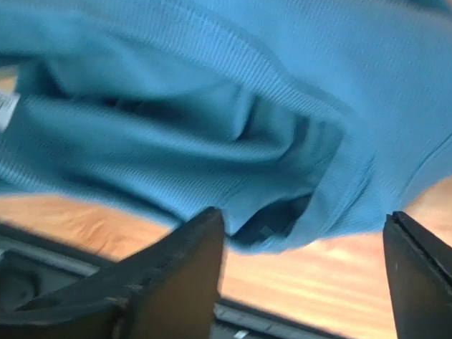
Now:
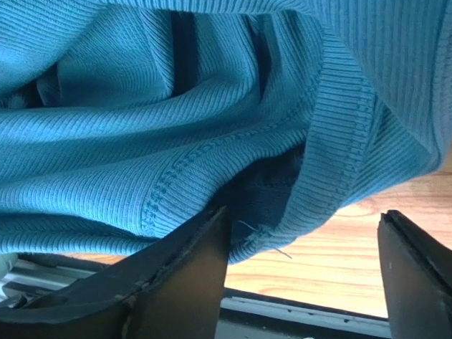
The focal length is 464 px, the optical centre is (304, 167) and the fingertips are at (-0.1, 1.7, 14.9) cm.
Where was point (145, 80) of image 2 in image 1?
[224, 125]
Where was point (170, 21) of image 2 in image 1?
[254, 99]
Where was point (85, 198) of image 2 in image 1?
[171, 192]
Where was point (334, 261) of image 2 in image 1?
[286, 278]
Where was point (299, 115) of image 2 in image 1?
[307, 176]
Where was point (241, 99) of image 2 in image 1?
[278, 157]
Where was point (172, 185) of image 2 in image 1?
[230, 200]
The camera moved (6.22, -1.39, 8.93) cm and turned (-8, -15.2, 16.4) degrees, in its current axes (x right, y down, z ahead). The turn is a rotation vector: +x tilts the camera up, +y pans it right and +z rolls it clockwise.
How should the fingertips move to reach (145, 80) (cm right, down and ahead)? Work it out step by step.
Same point in image 1: (224, 125)
Lens distortion: small
Corrected for the turn = (224, 125) rotated by (8, 15.2, -16.4) degrees = (328, 67)
Disparity in x = 328 - 145 = 183 px
Pixels from centre = 328 - 304 = 24 px
Depth = (focal length · move right - pixels from centre · move ahead) / disparity = (464 · 6.22 - 24 · 8.93) / 183 = (2886.08 - 214.32) / 183 = 2671.76 / 183 = 14.6 cm
Right of the camera = (x - centre x) · depth / focal length = (145 - 304) · 14.6 / 464 = -5.0 cm
Down from the camera = (y - centre y) · depth / focal length = (80 - 167) · 14.6 / 464 = -2.7 cm
From the fingertips = (right, down, depth) - fingertips = (-5.0, -2.7, 14.6) - (-0.1, 1.7, 14.9) = (-4.9, -4.4, -0.3) cm
Between the fingers? no
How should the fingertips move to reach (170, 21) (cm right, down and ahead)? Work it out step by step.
Same point in image 1: (254, 99)
Lens distortion: small
Corrected for the turn = (254, 99) rotated by (8, 15.2, -16.4) degrees = (349, 31)
Disparity in x = 349 - 170 = 179 px
Pixels from centre = 349 - 304 = 45 px
Depth = (focal length · move right - pixels from centre · move ahead) / disparity = (464 · 6.22 - 45 · 8.93) / 179 = (2886.08 - 401.85) / 179 = 2484.23 / 179 = 13.9 cm
Right of the camera = (x - centre x) · depth / focal length = (170 - 304) · 13.9 / 464 = -4.0 cm
Down from the camera = (y - centre y) · depth / focal length = (21 - 167) · 13.9 / 464 = -4.4 cm
From the fingertips = (right, down, depth) - fingertips = (-4.0, -4.4, 13.9) - (-0.1, 1.7, 14.9) = (-3.9, -6.1, -1.0) cm
Between the fingers? no
